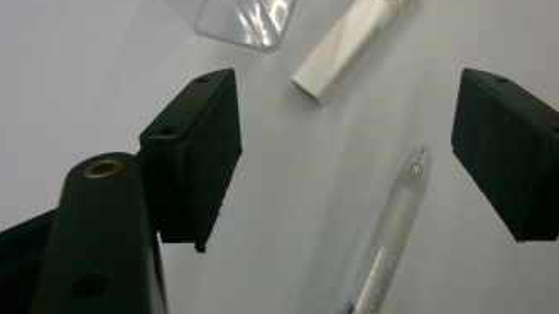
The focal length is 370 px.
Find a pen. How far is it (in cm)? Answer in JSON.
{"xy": [390, 233], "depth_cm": 18.7}
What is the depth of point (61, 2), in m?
0.251
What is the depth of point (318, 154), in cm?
20.2
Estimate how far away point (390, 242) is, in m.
0.186
